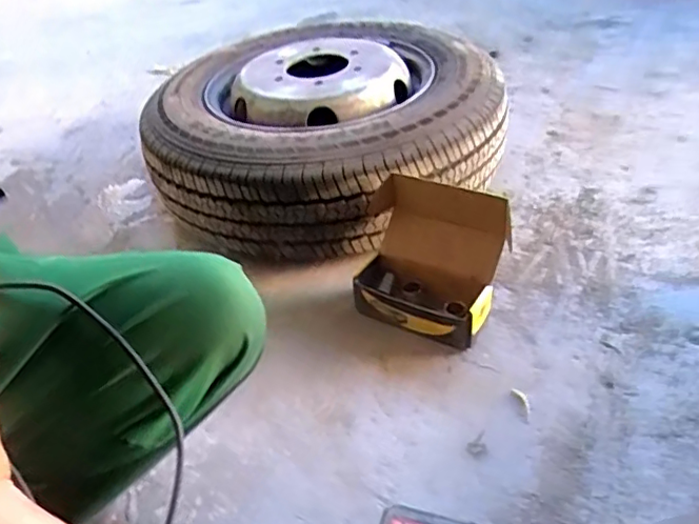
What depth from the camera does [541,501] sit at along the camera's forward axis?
0.640m

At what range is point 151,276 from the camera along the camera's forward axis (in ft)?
1.551

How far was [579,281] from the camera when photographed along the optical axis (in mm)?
884

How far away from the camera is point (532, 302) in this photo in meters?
0.864

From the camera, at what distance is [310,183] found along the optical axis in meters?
0.851

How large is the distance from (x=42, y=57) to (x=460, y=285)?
1.536 meters

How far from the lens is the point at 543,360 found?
0.793 m

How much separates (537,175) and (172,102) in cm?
62.7

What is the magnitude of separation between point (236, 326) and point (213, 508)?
0.311 metres

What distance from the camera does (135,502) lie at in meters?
0.668

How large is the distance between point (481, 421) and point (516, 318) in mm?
183

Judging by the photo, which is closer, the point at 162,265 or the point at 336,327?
the point at 162,265

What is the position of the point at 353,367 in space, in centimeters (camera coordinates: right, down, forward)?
(0.5, 13.7, 80.0)

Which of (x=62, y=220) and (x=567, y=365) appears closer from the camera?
(x=567, y=365)

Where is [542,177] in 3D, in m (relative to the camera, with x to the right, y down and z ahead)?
(0.329, -0.144, 1.049)

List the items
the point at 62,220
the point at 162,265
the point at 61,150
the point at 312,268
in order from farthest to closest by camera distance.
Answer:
1. the point at 61,150
2. the point at 62,220
3. the point at 312,268
4. the point at 162,265

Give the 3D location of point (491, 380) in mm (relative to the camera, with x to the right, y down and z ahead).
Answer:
(176, 148, 769)

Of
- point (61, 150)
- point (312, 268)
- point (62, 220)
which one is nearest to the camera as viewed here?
point (312, 268)

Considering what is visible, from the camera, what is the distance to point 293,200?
862mm

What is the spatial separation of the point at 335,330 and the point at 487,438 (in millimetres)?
253

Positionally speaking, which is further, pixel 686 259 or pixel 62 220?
pixel 62 220

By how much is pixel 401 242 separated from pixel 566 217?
0.963 feet

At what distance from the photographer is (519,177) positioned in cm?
109.6
